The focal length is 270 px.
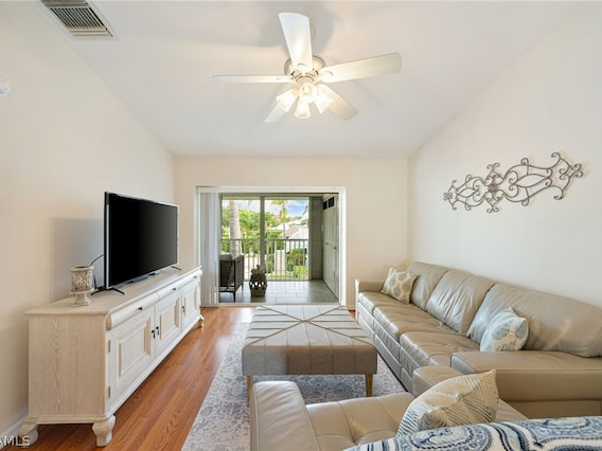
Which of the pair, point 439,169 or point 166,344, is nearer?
point 166,344

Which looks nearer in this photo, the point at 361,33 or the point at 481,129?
the point at 361,33

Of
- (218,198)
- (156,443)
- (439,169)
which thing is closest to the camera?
(156,443)

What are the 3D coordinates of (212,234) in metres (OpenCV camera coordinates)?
(-1.39, 0.14, 4.22)

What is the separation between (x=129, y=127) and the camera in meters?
2.79

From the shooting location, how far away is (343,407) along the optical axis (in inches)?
49.6

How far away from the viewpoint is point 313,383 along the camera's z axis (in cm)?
221

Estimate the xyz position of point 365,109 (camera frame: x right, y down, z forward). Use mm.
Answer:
(690, -1258, 2960)

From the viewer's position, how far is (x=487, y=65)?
7.52 ft

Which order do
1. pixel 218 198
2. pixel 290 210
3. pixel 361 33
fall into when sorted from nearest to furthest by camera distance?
pixel 361 33
pixel 218 198
pixel 290 210

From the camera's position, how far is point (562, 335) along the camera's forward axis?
159 cm

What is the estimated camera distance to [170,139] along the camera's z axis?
347 centimetres

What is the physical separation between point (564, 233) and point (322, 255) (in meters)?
4.99

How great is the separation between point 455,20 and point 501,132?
1036mm

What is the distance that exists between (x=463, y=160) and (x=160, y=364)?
3.64m

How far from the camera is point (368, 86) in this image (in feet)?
8.43

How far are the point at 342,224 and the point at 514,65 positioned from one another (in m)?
2.69

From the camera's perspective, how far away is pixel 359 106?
2897mm

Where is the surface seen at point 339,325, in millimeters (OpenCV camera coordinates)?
(324, 849, 2308)

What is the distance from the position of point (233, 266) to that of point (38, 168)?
322 centimetres

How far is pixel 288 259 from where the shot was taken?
6650 mm

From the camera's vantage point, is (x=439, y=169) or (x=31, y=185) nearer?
(x=31, y=185)

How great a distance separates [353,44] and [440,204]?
2.15 metres
